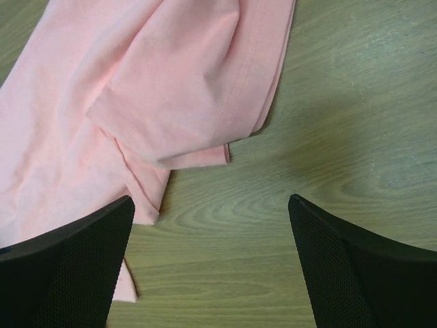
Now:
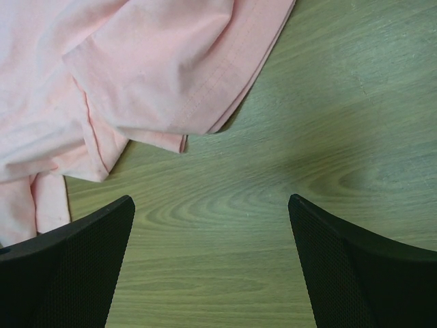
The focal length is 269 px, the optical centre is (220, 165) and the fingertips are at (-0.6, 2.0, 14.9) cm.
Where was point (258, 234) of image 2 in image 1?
[262, 240]
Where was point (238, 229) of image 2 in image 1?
[243, 236]
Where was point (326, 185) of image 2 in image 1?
[329, 193]
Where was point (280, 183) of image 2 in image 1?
[284, 190]
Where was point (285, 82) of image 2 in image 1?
[287, 92]
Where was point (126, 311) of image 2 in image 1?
[134, 316]
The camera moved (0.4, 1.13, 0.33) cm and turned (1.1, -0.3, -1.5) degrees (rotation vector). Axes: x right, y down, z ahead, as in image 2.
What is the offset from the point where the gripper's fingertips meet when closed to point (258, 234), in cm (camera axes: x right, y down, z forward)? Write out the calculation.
In image 1: (262, 240)
Lens distortion: small
Without the rotation = (262, 240) rotated by (-1.1, 0.3, 1.5) degrees = (262, 247)
Shift in y = 247 - 234 = 13 px
Pixels from centre = 247 - 165 = 82 px
Depth = (focal length * move down - pixels from centre * move ahead) / shift = (269 * 1.13 - 82 * 0.33) / 13 = (303.97 - 27.06) / 13 = 276.91 / 13 = 21.3 cm
Right of the camera = (x - centre x) * depth / focal length = (258 - 220) * 21.3 / 269 = 3.0 cm
Down from the camera = (y - centre y) * depth / focal length = (234 - 165) * 21.3 / 269 = 5.5 cm
Offset = (right, down, depth) - fingertips = (3.0, 5.5, 21.3) - (-0.6, 2.0, 14.9) = (3.6, 3.5, 6.4) cm
Between the fingers? no
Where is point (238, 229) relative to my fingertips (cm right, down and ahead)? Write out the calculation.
In image 1: (243, 236)
Lens distortion: small
Without the rotation = (243, 236) rotated by (-1.1, 0.3, 1.5) degrees = (243, 242)
Shift in y = 242 - 229 = 13 px
Pixels from centre = 242 - 165 = 77 px
Depth = (focal length * move down - pixels from centre * move ahead) / shift = (269 * 1.13 - 77 * 0.33) / 13 = (303.97 - 25.41) / 13 = 278.56 / 13 = 21.4 cm
Right of the camera = (x - centre x) * depth / focal length = (238 - 220) * 21.4 / 269 = 1.4 cm
Down from the camera = (y - centre y) * depth / focal length = (229 - 165) * 21.4 / 269 = 5.1 cm
Offset = (right, down, depth) - fingertips = (1.4, 5.1, 21.4) - (-0.6, 2.0, 14.9) = (2.0, 3.1, 6.5) cm
Between the fingers? no
